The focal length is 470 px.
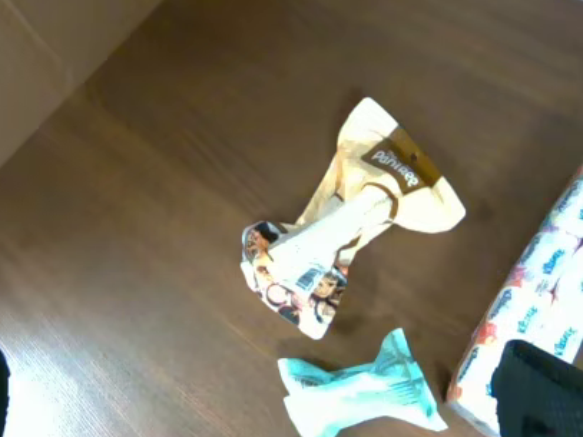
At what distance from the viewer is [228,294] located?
45.9cm

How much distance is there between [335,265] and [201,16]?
38.4 cm

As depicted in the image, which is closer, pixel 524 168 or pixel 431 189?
pixel 431 189

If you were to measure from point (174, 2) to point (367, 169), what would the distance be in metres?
0.377

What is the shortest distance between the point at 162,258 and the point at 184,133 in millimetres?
150

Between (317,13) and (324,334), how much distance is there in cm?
38.9

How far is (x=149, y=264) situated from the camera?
480 mm

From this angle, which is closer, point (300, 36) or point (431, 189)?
point (431, 189)

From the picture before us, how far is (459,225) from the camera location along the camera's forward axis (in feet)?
1.504

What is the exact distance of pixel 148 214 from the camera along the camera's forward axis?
0.501 metres

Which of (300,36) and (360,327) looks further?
(300,36)

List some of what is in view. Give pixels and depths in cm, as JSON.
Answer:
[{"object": "crumpled wrapper", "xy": [347, 232], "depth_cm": 43.7}, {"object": "teal packet", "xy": [361, 397], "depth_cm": 37.3}]

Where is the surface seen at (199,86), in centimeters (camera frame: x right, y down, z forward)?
(-11.2, -16.0, 55.6)

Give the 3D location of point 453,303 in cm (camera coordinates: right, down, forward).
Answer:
(14.7, 7.7, 43.3)

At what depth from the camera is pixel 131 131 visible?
54.5cm

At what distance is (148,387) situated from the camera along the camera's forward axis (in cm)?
43.6

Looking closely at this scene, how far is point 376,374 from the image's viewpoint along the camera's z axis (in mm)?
375

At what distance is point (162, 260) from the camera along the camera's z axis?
0.480 m
